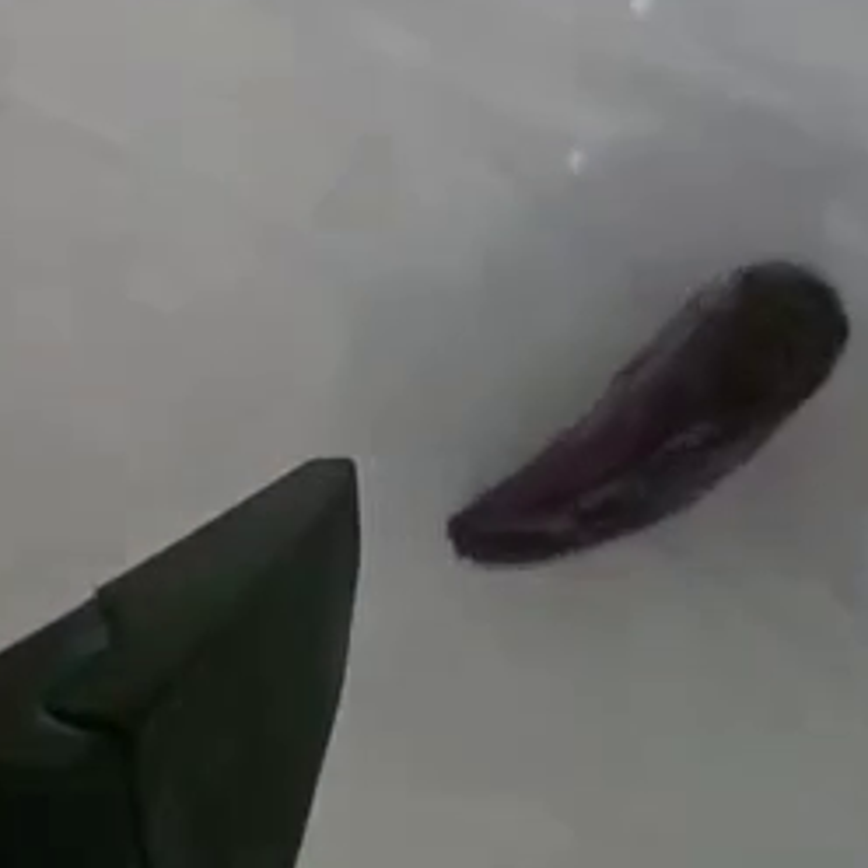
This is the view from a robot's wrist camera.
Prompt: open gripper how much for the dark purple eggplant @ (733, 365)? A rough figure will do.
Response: About 0.02 meters.

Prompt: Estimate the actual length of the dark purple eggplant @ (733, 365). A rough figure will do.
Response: 0.05 meters end to end.

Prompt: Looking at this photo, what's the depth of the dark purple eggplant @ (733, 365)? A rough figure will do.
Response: Close to 0.14 meters.

